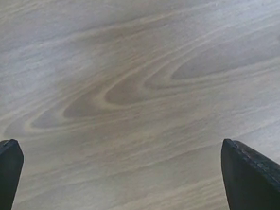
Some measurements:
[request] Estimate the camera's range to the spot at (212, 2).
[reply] About 11.8 inches
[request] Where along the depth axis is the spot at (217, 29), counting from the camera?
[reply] About 11.9 inches
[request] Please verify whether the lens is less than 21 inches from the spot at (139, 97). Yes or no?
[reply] Yes
